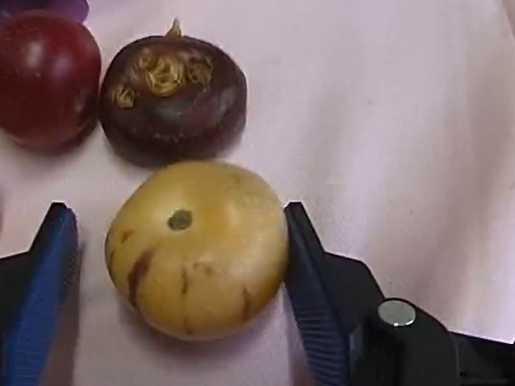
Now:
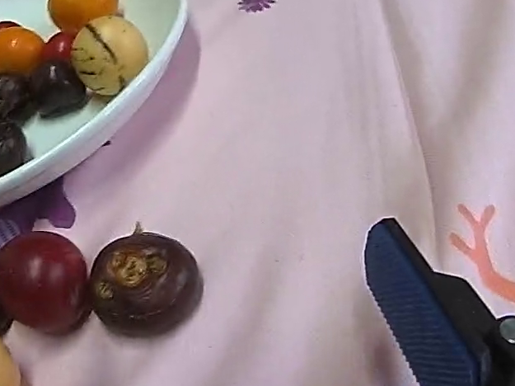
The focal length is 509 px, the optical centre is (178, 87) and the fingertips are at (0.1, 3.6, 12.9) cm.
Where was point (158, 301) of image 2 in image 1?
[194, 121]
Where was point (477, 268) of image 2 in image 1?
out of view
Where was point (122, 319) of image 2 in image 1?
[142, 139]
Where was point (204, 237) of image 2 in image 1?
[254, 58]
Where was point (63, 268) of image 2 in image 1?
[71, 59]
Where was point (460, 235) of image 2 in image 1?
out of view
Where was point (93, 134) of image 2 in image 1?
out of view
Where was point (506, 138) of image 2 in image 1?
out of view
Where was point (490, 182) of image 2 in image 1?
out of view
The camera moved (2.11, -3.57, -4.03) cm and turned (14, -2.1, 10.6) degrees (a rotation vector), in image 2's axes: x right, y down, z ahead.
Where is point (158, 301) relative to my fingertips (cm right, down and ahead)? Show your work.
Same point in image 1: (194, 121)
Lens distortion: noticeable, but triangulation still works here
With the camera's turn undone = (194, 121) rotated by (-14, 2.1, -10.6) degrees = (232, 245)
Parallax in x = 232 - 158 = 74 px
Pixels from centre = 232 - 178 = 54 px
Depth = (focal length × move right - pixels from centre × move ahead) / parallax = (509 × 2.11 - 54 × (-4.03)) / 74 = (1073.99 - (-217.62)) / 74 = 1291.61 / 74 = 17.5 cm
Right of the camera ≈ -0.8 cm
Down from the camera ≈ 7.8 cm
From the fingertips = (right, down, depth) - fingertips = (-0.8, 7.8, 17.5) - (0.1, 3.6, 12.9) = (-0.9, 4.2, 4.6) cm
Between the fingers? no
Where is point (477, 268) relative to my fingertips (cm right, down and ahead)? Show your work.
Same point in image 1: out of view, so can't triangulate
Depth ≈ 14.0 cm
Right of the camera ≈ 9.9 cm
Down from the camera ≈ 6.0 cm
From the fingertips = (right, down, depth) - fingertips = (9.9, 6.0, 14.0) - (0.1, 3.6, 12.9) = (9.8, 2.4, 1.1) cm
Between the fingers? no
